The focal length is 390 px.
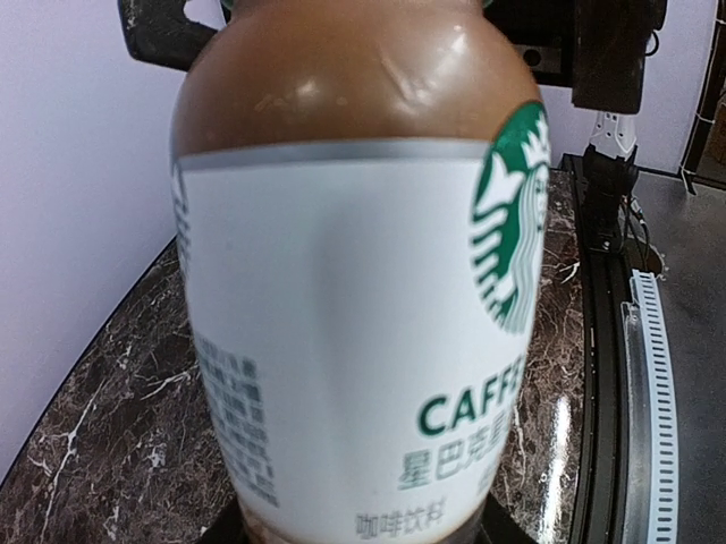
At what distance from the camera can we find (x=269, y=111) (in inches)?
1.59

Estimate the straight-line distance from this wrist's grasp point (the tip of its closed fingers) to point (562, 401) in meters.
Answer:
0.377

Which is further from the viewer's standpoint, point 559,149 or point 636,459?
point 559,149

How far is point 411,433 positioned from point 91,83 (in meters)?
0.701

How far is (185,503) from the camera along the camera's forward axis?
6.7 centimetres

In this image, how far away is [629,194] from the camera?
0.510 metres

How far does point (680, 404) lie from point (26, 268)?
2.944 ft

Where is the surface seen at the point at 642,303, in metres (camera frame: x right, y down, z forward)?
(0.404, 0.042, 0.440)

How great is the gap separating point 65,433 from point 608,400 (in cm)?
71.5

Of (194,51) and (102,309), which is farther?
(102,309)

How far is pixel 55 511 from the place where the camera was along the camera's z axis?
33.6cm

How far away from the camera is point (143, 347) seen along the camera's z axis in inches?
20.41

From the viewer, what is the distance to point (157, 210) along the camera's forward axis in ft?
2.232

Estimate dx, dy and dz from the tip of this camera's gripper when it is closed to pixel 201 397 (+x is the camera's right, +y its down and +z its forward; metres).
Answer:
(-0.195, 0.103, 0.359)

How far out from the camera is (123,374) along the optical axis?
487mm

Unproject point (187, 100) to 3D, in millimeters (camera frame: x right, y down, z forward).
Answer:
(-23, -24, 47)

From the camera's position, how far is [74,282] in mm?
524

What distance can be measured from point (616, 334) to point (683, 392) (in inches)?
4.77

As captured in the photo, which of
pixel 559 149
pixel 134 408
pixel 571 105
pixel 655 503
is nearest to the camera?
pixel 655 503

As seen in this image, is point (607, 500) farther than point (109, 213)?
No

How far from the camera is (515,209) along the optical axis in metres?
0.046

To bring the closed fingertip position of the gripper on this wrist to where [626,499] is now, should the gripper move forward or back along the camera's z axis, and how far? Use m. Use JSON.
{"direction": "forward", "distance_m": 0.188}

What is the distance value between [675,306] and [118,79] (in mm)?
956

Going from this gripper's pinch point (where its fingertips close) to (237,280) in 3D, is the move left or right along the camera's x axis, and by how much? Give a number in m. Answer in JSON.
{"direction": "left", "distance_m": 0.017}

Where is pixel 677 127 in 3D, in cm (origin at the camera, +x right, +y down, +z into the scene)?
(69.9, -31.4, 59.4)

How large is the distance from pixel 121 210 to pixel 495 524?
71.1 cm

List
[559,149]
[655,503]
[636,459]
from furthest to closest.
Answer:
[559,149], [636,459], [655,503]
